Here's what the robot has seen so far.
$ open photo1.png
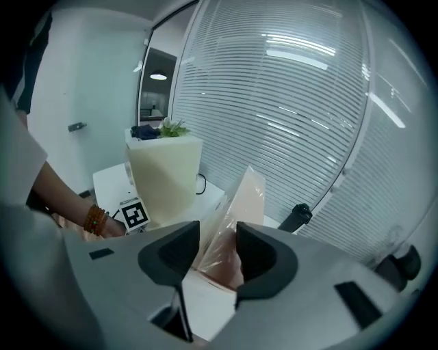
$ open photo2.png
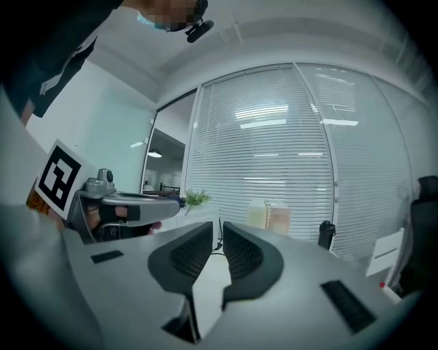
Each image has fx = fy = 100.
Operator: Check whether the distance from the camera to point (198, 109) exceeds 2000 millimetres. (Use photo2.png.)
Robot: no
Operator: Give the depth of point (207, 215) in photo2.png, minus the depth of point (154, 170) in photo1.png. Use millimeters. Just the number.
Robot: 221
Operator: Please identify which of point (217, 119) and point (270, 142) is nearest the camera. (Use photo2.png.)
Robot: point (270, 142)
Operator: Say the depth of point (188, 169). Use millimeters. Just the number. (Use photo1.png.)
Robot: 374
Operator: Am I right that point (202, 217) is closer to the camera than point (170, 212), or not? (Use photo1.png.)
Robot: no
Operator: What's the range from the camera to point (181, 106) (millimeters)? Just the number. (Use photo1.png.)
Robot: 644
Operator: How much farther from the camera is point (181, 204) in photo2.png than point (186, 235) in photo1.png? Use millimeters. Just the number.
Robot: 419
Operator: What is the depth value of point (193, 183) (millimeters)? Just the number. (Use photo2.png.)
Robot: 850
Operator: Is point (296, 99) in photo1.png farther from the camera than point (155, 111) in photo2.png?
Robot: no
